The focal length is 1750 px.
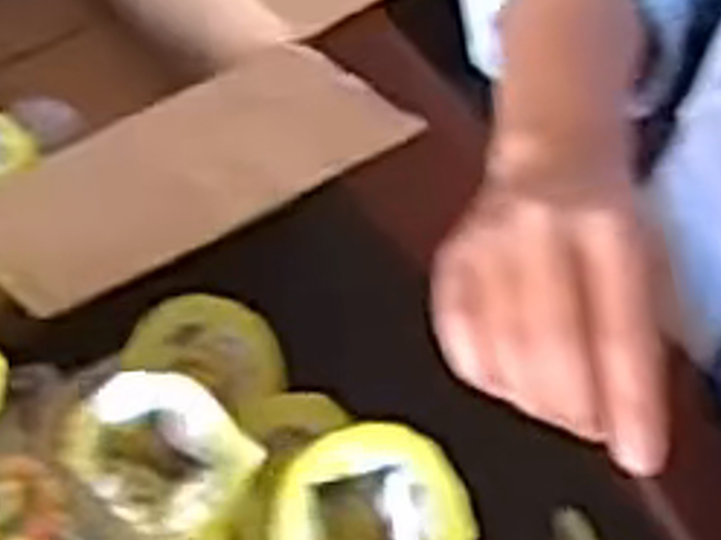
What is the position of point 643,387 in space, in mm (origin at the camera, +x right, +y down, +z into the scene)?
(83, 35, 555)

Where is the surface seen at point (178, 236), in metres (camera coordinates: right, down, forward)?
(-0.090, -0.016, 0.872)

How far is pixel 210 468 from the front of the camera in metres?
0.759

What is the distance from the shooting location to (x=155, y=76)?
3.789 feet

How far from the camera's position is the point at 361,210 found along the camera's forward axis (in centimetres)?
105.9

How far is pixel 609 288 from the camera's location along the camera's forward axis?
1.842 ft

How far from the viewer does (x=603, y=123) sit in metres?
0.647

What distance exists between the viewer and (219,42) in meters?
1.029

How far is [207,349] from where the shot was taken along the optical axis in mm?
842

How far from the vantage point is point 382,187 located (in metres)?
1.059

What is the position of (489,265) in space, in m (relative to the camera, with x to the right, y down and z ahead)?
(0.040, -0.002, 0.573)

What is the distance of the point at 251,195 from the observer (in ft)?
2.893

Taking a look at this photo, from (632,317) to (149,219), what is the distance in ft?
1.225
